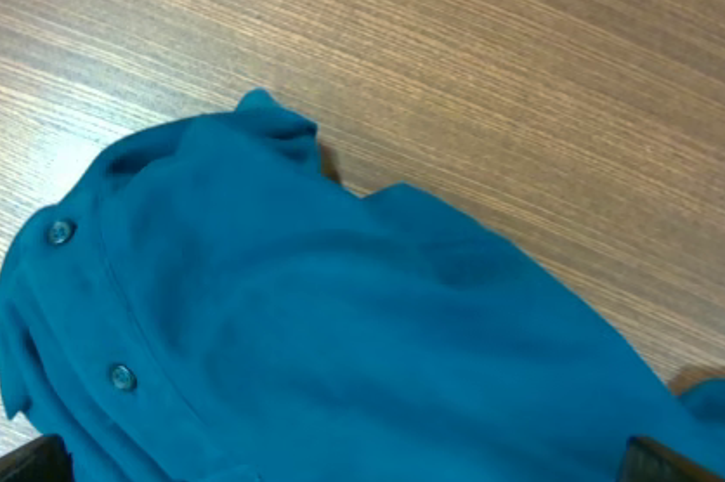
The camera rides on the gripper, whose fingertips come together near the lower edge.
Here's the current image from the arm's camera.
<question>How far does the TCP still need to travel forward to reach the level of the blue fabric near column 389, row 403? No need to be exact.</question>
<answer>12 centimetres.</answer>
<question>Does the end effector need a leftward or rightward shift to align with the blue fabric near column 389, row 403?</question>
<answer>Right.</answer>
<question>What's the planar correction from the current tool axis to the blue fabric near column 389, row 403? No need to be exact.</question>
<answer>Right by 2 centimetres and down by 9 centimetres.</answer>
